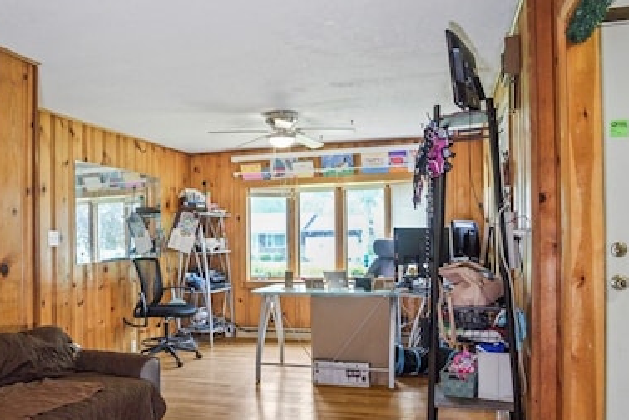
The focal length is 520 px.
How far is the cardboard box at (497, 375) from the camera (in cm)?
252.0
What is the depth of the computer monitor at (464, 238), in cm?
453.1
